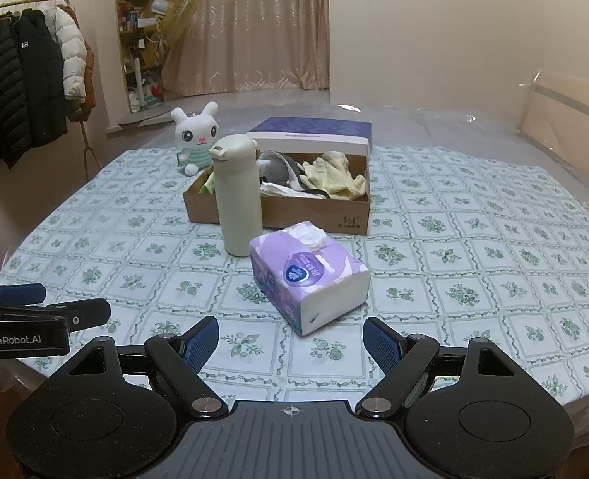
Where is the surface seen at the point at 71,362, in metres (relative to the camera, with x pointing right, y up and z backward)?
(-0.072, -0.039, -0.066)

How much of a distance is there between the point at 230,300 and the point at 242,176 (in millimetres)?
169

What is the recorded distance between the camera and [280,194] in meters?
0.50

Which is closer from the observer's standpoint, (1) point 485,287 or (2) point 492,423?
(2) point 492,423

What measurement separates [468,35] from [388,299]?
161.5cm

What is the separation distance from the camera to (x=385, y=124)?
106.6cm

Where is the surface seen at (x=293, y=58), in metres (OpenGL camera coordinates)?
(-0.004, 1.399, -1.917)

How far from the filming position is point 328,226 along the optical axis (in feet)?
1.61

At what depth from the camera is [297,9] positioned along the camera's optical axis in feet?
5.38

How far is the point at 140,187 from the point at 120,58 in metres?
1.63

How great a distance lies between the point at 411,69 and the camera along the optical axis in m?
1.25

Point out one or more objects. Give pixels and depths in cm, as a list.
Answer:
- blue-topped flat box (313, 133): 77.6 cm
- cream flask (238, 195): 39.7 cm
- cardboard box (280, 211): 48.8 cm
- white plush rabbit (196, 133): 67.3 cm
- purple soft tissue pack (309, 273): 31.2 cm
- yellow cloth (334, 178): 53.6 cm

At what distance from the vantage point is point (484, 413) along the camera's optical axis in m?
0.05

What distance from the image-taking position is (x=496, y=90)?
47.56 inches

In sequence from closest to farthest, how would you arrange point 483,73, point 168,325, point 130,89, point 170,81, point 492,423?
1. point 492,423
2. point 168,325
3. point 483,73
4. point 130,89
5. point 170,81

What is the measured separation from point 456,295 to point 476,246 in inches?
5.48

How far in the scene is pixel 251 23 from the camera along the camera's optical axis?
1748 mm

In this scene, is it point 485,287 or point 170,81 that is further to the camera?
point 170,81
